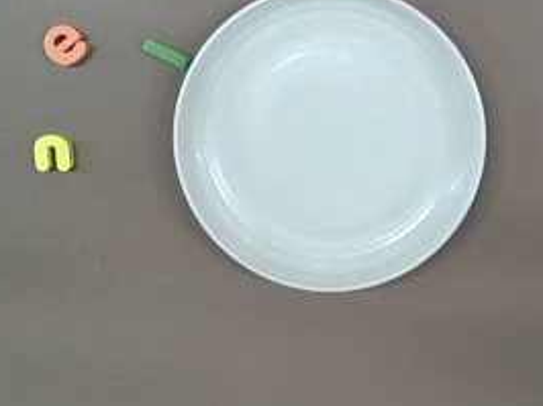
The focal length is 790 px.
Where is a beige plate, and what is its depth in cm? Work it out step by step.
Pixel: (329, 137)
Edges: (174, 137), (486, 137)
Size in pixels = 486 - 174 = 312 px
Physical size ≈ 19.9 cm
Depth = focal length × physical size / size in pixels = 790 × 19.9 / 312 = 50.4 cm
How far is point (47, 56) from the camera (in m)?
0.516
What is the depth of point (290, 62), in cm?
51.3
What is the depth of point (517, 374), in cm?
55.5
